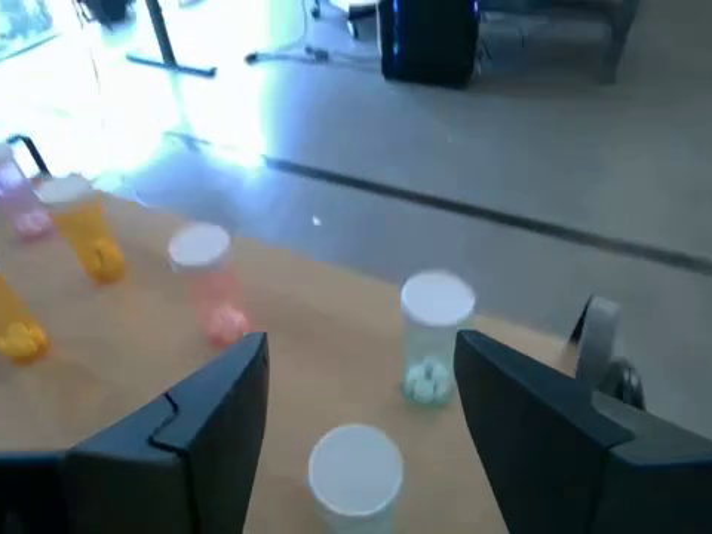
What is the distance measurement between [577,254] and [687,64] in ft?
5.888

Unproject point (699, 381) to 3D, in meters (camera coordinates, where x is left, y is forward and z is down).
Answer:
(-0.904, 1.318, 0.304)

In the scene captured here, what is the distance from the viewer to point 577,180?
78.38 inches

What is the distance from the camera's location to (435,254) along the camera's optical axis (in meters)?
1.705

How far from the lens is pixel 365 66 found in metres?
2.903

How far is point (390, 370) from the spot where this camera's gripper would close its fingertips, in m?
0.127

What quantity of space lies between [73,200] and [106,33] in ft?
13.669

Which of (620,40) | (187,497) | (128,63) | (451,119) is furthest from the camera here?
(128,63)

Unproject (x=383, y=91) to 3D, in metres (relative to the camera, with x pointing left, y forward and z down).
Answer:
(-0.147, 2.650, -0.964)

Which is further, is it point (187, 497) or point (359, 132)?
point (359, 132)

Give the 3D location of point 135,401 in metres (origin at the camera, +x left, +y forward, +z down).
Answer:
(0.104, 0.219, 0.064)

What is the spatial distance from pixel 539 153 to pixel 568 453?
226.4cm

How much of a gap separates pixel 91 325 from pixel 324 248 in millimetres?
1494

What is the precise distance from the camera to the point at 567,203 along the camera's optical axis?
188.3 cm

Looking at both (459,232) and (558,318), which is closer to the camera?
(558,318)

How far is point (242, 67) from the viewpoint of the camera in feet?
9.791

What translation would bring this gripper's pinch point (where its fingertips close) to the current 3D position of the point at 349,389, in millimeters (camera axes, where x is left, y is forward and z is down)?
(7, 115, 38)

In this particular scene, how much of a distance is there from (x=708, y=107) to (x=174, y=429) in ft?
9.694

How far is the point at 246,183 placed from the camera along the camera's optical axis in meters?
2.071

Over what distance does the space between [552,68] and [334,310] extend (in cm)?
292.5

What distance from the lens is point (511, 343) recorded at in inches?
9.26

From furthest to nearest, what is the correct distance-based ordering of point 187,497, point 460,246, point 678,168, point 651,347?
1. point 678,168
2. point 460,246
3. point 651,347
4. point 187,497

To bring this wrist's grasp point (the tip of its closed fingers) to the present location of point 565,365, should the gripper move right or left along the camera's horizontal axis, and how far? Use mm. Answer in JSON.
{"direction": "right", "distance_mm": 93}

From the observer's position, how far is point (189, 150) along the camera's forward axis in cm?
228.4

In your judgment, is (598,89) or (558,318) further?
(598,89)

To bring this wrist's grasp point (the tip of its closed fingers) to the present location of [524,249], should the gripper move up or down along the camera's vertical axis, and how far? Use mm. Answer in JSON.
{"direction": "up", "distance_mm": 78}

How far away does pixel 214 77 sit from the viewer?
9.504 feet
